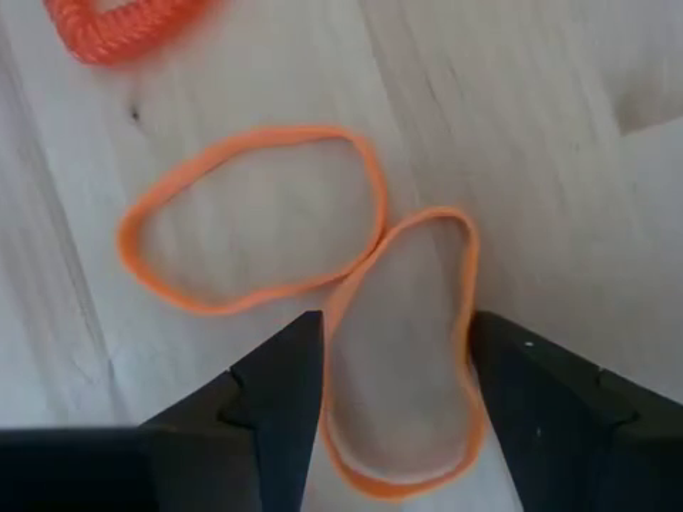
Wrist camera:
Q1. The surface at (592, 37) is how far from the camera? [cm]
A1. ~9.1cm

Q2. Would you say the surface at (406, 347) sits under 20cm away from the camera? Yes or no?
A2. yes

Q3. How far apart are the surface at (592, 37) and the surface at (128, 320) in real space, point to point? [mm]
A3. ~123mm

